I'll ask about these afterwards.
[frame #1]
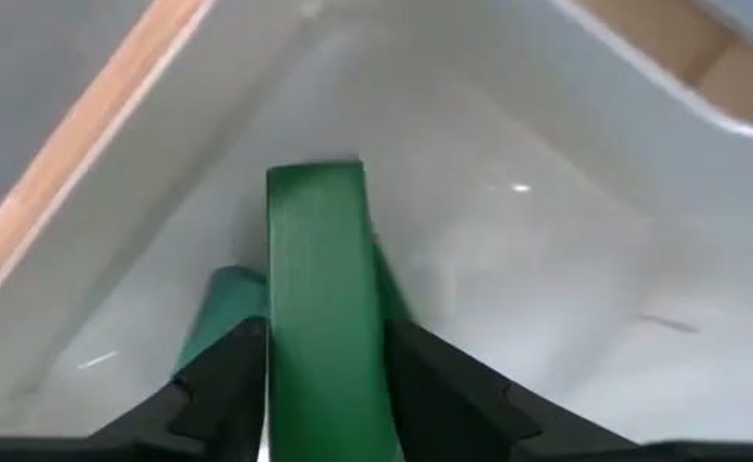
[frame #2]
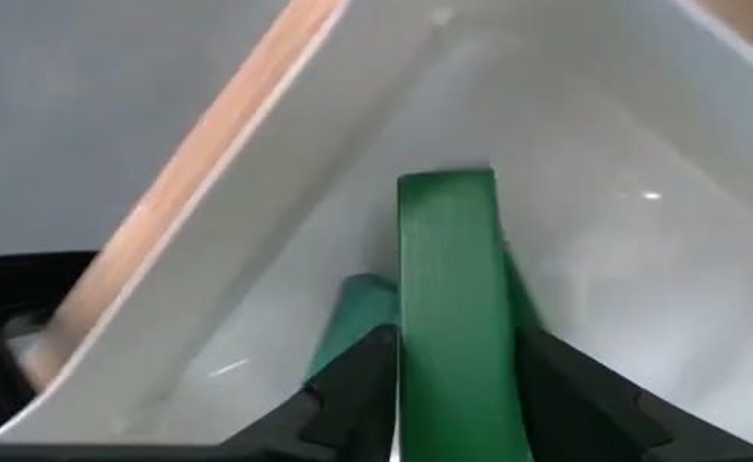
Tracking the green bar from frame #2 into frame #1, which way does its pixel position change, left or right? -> left
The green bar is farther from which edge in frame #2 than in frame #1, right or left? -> left
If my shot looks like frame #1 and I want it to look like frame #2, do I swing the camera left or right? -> left
